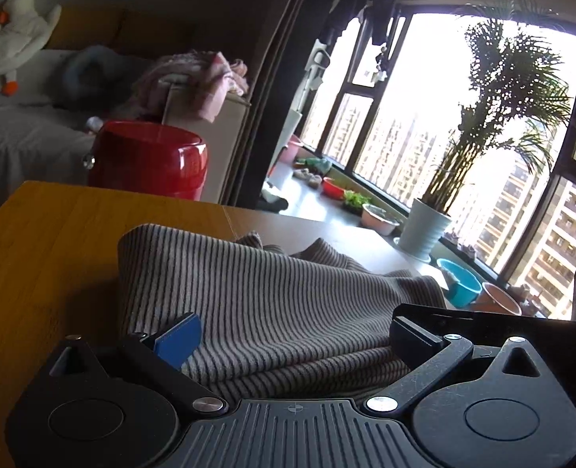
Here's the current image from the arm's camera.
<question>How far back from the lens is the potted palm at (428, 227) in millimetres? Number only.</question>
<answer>1775</answer>
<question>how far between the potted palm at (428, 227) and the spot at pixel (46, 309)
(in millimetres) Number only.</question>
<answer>1955</answer>
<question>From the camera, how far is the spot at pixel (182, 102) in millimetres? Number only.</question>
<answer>706</answer>
